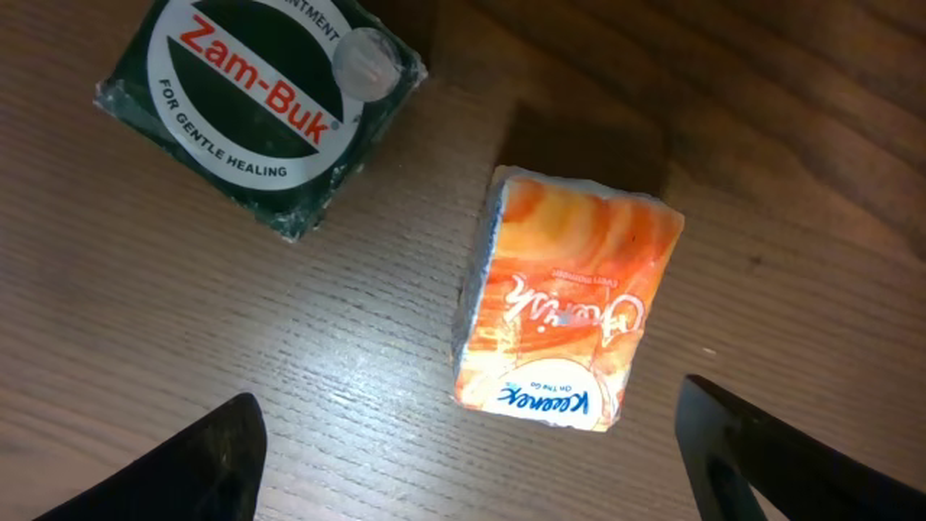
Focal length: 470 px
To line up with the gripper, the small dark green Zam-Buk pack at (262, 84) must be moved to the right in this image.
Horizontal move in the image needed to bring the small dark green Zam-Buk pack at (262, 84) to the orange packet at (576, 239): right.
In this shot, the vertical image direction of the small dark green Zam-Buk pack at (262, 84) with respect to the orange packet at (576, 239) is up.
